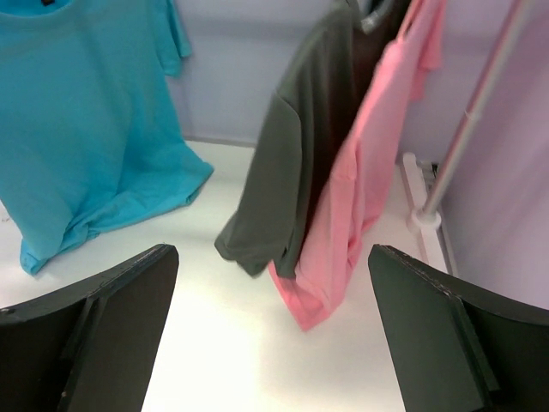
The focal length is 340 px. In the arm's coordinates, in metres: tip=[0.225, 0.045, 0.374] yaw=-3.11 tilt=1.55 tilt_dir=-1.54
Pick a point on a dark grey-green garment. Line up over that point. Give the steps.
Dark grey-green garment: pixel (315, 102)
Where the gripper would land: (267, 407)
Gap right in the image ≈ 0.038 m
Gap up in the image ≈ 0.184 m
Image right, in the arm's axes = (cos(yaw), sin(yaw)) = (cos(-3.11), sin(-3.11)) = (-1.000, -0.032)
Image up, in the arm's axes = (-sin(yaw), cos(yaw)) = (0.032, -1.000)
Move = gap right × image right + gap up × image up = 0.038 × (-1.000, -0.032) + 0.184 × (0.032, -1.000) = (-0.032, -0.185) m
Target = tip + move = (0.225, 0.045) + (-0.032, -0.185) = (0.193, -0.140) m
Length of the move = √((-0.032)² + (-0.185)²) = 0.188 m
Lined up before moving (within 0.02 m)? 0.188 ≥ 0.02, so no
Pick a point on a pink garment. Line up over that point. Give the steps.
Pink garment: pixel (352, 203)
Where the gripper would land: (267, 407)
Gap right in the image ≈ 0.083 m
Gap up in the image ≈ 0.142 m
Image right, in the arm's axes = (cos(yaw), sin(yaw)) = (cos(-3.11), sin(-3.11)) = (-1.000, -0.032)
Image up, in the arm's axes = (-sin(yaw), cos(yaw)) = (0.032, -1.000)
Move = gap right × image right + gap up × image up = 0.083 × (-1.000, -0.032) + 0.142 × (0.032, -1.000) = (-0.078, -0.145) m
Target = tip + move = (0.225, 0.045) + (-0.078, -0.145) = (0.147, -0.100) m
Length of the move = √((-0.078)² + (-0.145)²) = 0.165 m
Lined up before moving (within 0.02 m)? 0.165 ≥ 0.02, so no
